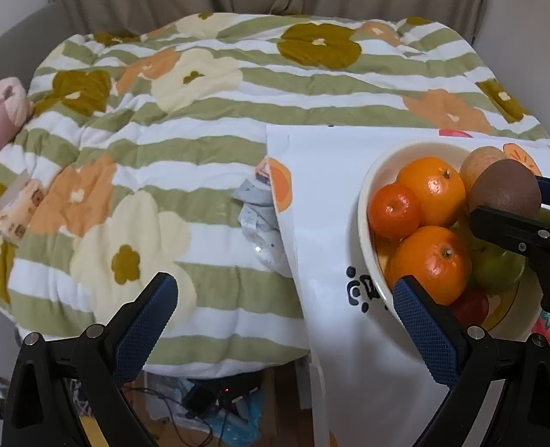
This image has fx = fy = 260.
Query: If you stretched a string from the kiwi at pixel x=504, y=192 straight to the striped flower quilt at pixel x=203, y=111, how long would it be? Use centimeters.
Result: 59.8 cm
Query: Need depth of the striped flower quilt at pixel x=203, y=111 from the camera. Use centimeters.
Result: 56.3 cm
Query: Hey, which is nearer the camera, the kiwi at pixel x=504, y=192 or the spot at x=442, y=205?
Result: The kiwi at pixel x=504, y=192
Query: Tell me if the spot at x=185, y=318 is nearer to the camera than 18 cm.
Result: Nope
